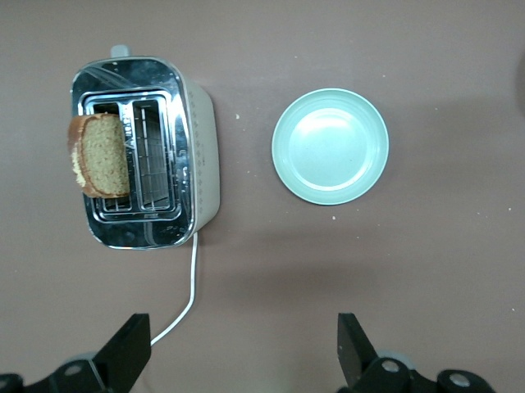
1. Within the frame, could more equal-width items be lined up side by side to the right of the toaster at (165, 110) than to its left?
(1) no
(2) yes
2
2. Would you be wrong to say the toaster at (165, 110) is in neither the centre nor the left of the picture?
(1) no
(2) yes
2
